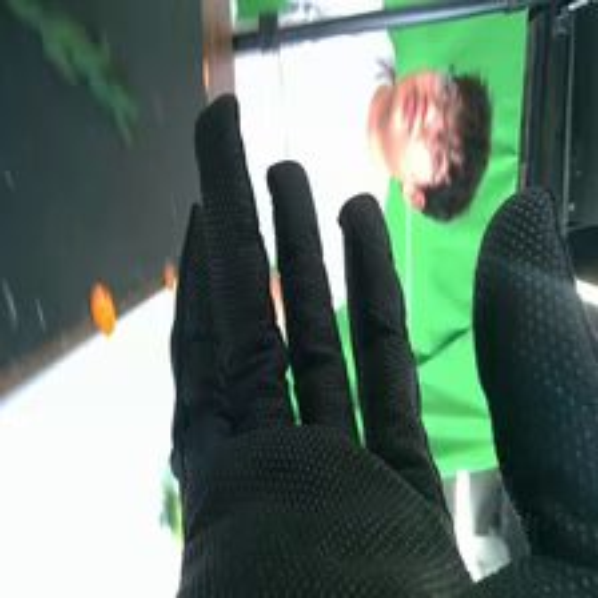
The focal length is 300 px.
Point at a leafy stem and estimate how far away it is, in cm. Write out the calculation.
Position in the image: (84, 60)
Edges: (63, 76), (103, 37)
Size in pixels = sqrt((103 - 63)**2 + (76 - 37)**2) = 56 px
Actual size ~ 3.5 cm
Distance = focal length * actual size / size in pixels = 300 * 3.5 / 56 = 18.8 cm
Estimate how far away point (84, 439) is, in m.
0.172
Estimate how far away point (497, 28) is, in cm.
121.2
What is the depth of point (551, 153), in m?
2.061
